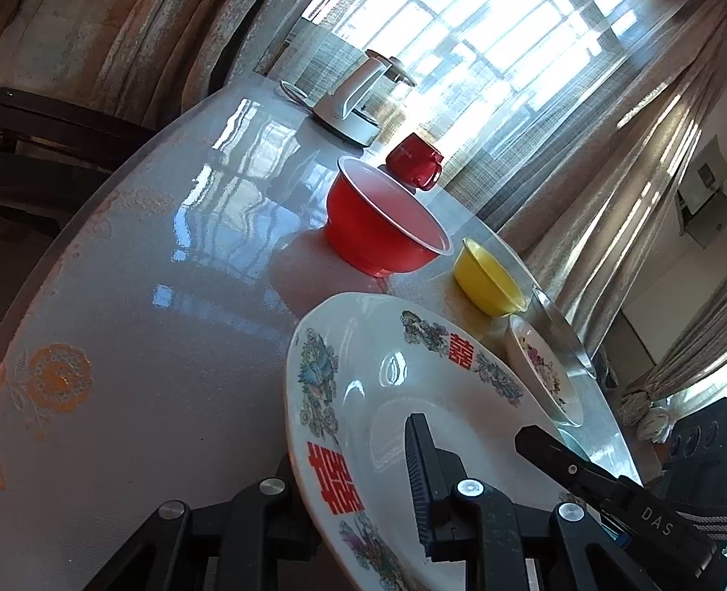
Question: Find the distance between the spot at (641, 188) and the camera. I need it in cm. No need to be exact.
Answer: 93

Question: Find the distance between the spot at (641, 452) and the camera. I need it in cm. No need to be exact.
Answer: 149

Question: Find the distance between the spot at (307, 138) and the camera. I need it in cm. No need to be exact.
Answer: 43

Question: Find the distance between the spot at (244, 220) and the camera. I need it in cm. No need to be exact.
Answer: 21

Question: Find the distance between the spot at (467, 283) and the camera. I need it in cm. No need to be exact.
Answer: 38

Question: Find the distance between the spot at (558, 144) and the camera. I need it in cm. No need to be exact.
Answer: 106

